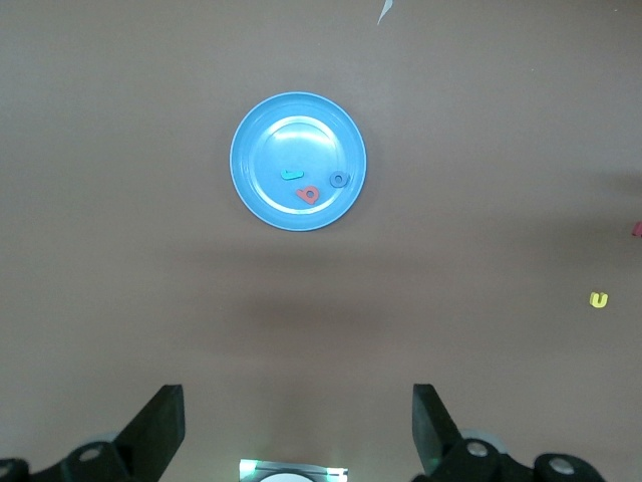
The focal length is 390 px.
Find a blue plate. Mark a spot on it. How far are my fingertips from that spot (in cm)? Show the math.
Where the fingertips would meet: at (299, 392), depth ~ 16.4 cm
Blue plate: at (271, 152), depth ~ 57.5 cm
Forward = object depth - fingertip depth = 57.5 - 16.4 = 41.1 cm
Right of the fingertips ~ -6.8 cm
Down from the fingertips ~ -20.0 cm
Total distance = sqrt(forward**2 + right**2 + down**2) = sqrt(41.1**2 + (-6.8)**2 + (-20.0)**2) = 46.2 cm
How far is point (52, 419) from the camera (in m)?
0.674
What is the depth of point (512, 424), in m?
0.678
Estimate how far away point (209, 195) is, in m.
0.594
